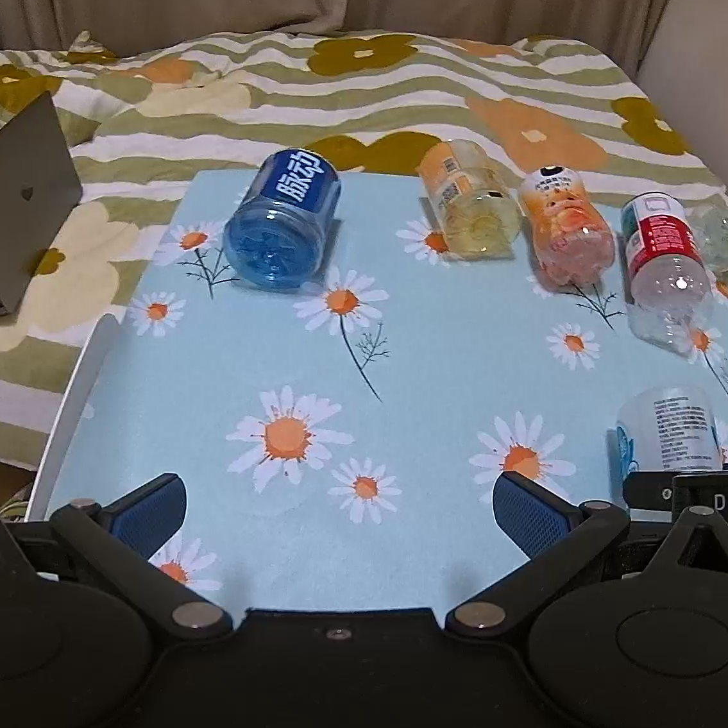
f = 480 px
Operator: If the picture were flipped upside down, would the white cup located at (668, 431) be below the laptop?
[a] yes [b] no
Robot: [b] no
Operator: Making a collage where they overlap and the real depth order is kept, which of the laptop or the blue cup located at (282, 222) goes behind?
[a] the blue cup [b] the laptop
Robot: [b] the laptop
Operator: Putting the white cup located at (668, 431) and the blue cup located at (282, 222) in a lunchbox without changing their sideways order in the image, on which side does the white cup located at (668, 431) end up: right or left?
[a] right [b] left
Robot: [a] right
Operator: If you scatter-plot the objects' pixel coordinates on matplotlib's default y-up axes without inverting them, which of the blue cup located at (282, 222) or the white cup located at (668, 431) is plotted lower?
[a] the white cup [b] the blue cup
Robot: [b] the blue cup
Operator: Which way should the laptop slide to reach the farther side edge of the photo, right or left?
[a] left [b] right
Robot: [b] right
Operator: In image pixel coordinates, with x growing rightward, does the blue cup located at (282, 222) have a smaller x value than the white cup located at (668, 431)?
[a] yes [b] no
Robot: [a] yes
